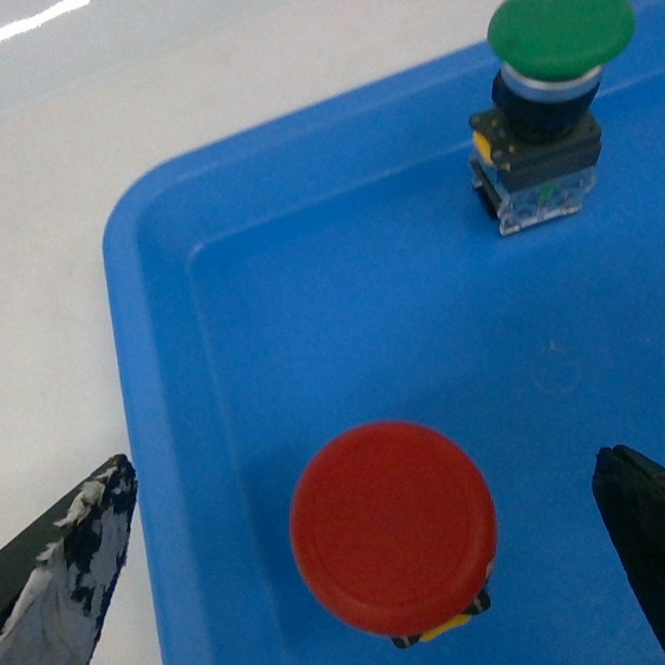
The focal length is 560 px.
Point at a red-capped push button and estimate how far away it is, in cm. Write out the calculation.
Position in the image: (394, 528)
Endpoints: (349, 430), (440, 631)
Apparent span = sqrt((440 - 349)^2 + (631 - 430)^2) = 221 px
Actual span ≈ 3.8 cm
Distance = focal length * actual span / apparent span = 560 * 3.8 / 221 = 9.6 cm
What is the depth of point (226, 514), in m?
0.170
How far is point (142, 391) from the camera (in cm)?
17.4
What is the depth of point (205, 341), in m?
0.212
